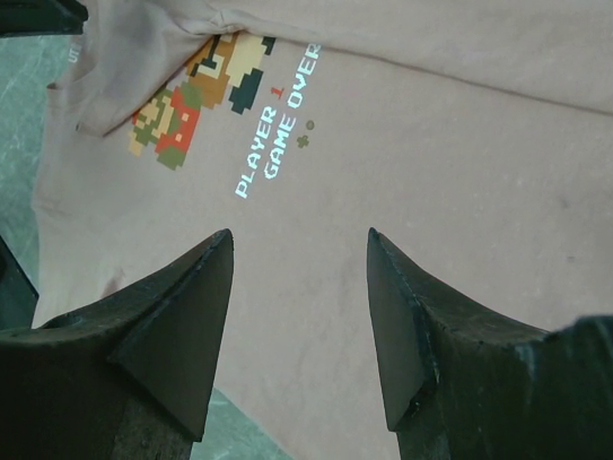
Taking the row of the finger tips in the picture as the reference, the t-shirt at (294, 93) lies above it.
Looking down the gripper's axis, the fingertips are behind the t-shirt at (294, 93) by 206 mm.
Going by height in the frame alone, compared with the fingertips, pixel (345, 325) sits lower.
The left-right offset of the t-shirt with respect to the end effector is 13 mm left.
